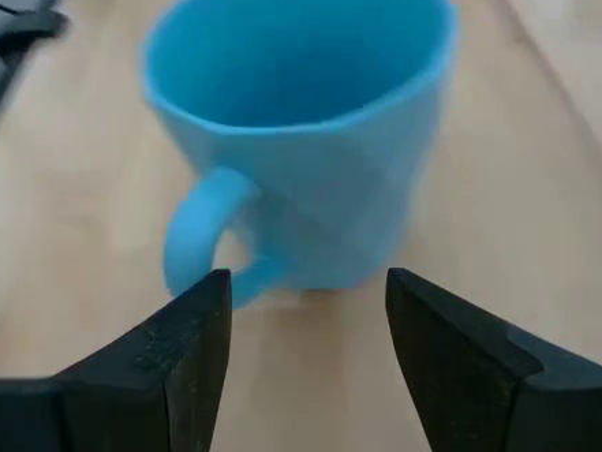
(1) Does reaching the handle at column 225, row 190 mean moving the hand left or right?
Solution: left
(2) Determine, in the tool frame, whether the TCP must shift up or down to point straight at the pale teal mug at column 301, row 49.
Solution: up
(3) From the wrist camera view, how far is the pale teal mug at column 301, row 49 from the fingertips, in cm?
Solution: 9.6 cm
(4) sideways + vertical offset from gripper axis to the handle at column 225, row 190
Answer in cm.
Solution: left: 2.2 cm, then up: 2.1 cm
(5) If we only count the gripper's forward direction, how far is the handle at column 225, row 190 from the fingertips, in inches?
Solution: 0.3 in
